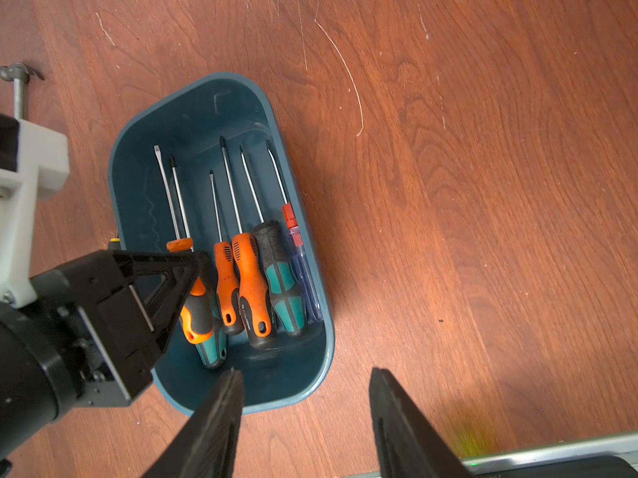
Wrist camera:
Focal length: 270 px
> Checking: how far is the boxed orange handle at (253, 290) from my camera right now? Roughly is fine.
About 10 inches.
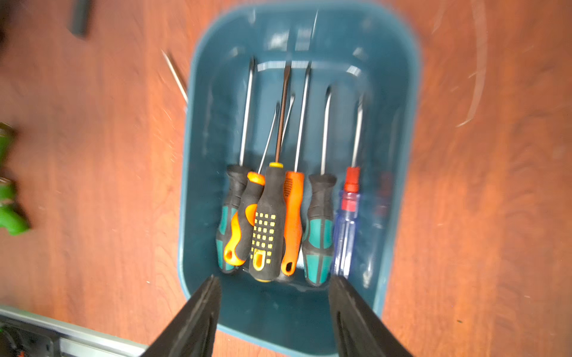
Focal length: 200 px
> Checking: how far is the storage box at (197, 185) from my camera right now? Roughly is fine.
About 7 inches.
